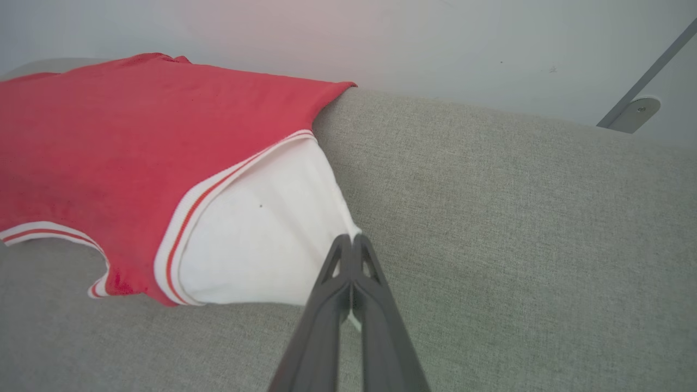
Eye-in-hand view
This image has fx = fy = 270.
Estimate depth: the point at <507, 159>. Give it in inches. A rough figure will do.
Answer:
9
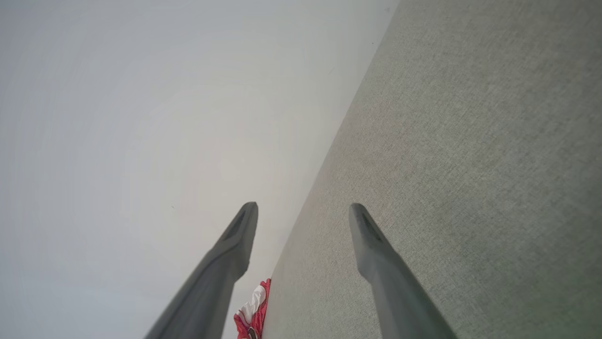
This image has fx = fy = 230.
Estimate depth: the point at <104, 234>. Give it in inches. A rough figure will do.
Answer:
29
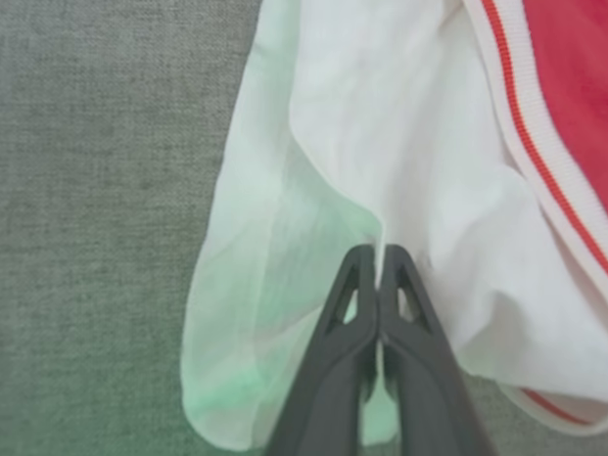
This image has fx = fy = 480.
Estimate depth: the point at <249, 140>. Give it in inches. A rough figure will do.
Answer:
5
